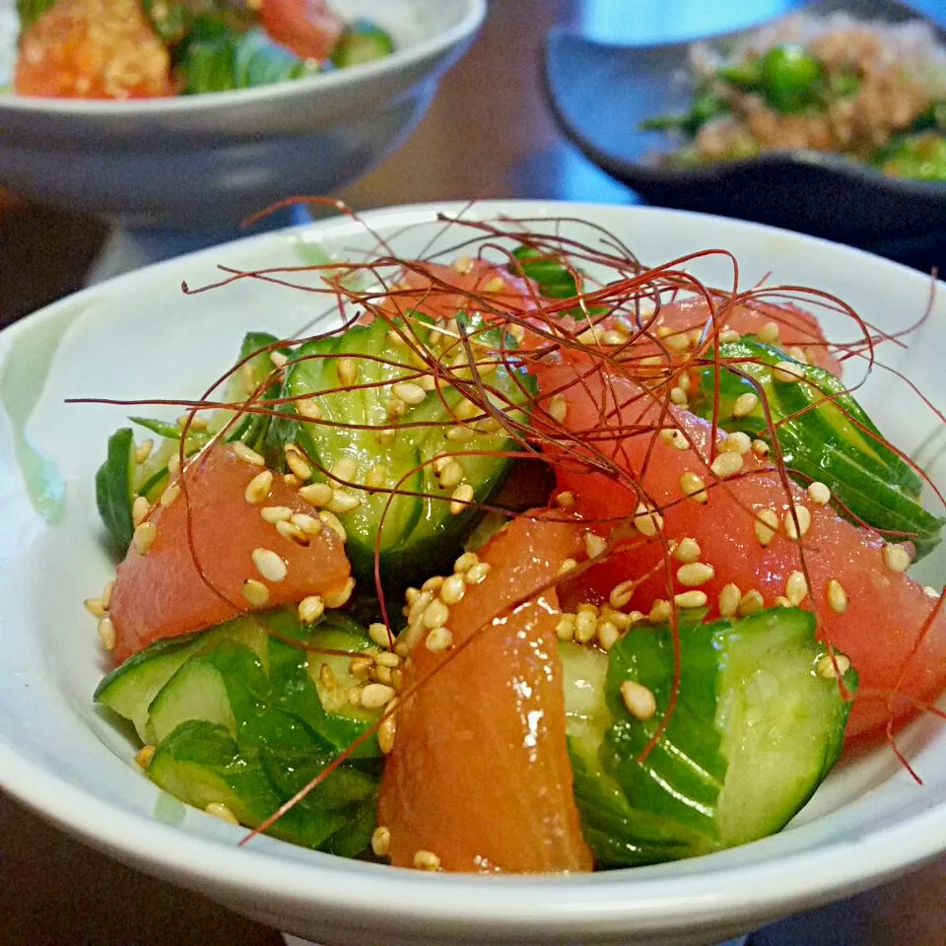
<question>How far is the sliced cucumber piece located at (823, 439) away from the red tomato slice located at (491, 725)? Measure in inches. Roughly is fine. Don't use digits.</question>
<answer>two inches</answer>
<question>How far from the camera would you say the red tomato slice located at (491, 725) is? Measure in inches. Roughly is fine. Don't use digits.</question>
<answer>six inches</answer>
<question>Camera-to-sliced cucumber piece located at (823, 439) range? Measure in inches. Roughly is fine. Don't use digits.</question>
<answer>seven inches</answer>
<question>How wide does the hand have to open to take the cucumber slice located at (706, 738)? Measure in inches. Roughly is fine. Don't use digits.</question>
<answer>one inch</answer>
